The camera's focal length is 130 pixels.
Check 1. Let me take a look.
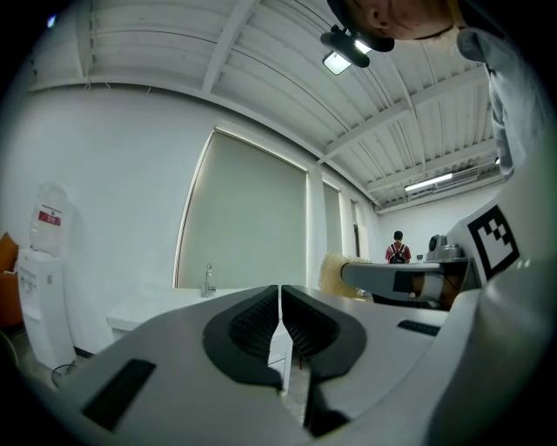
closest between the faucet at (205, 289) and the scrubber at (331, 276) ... the scrubber
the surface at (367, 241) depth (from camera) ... 2.80 m
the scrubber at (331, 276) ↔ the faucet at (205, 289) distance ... 1.00 m
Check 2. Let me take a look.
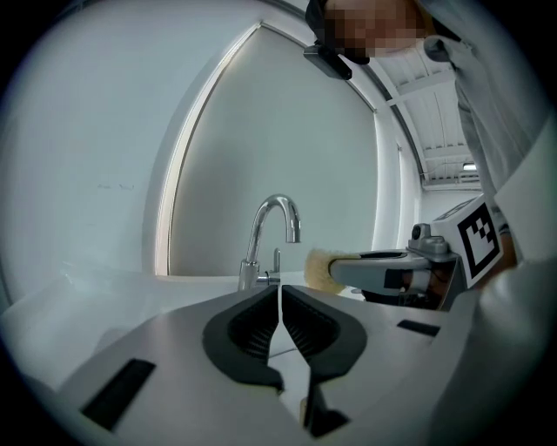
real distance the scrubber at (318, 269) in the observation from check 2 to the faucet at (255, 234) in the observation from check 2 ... 0.16 m
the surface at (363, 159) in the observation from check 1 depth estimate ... 2.19 m
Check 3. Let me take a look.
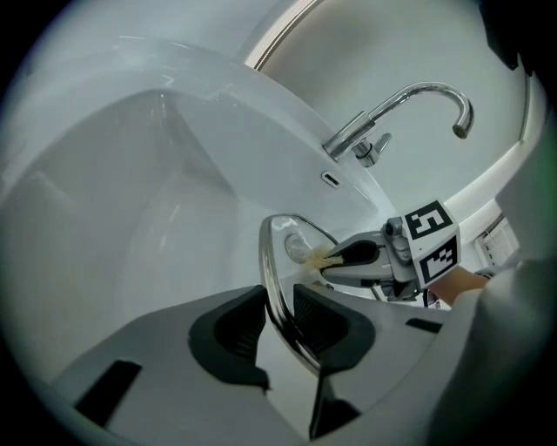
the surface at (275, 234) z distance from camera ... 0.25 m
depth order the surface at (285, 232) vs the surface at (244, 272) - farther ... the surface at (285, 232)
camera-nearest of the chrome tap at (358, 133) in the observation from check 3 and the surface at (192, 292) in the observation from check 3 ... the surface at (192, 292) in the observation from check 3
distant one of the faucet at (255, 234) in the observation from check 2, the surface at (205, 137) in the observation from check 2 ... the surface at (205, 137) in the observation from check 2
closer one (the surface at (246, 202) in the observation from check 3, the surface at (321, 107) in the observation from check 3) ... the surface at (246, 202) in the observation from check 3
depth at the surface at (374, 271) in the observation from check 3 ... 0.15 m
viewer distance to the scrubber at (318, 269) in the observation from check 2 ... 0.16 m
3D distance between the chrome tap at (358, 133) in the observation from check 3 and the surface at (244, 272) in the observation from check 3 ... 0.31 m
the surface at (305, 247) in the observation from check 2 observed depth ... 0.64 m
